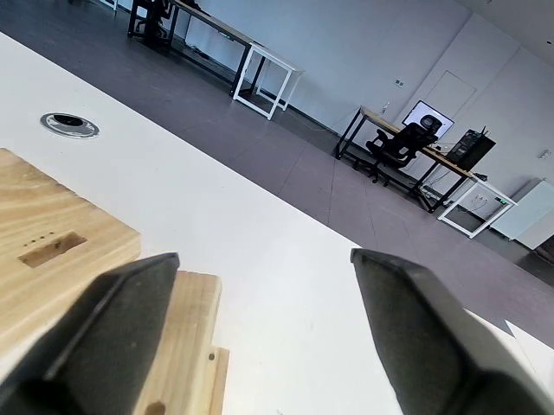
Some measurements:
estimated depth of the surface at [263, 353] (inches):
8.4
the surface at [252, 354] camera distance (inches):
8.2
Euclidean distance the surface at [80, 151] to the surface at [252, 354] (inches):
11.2
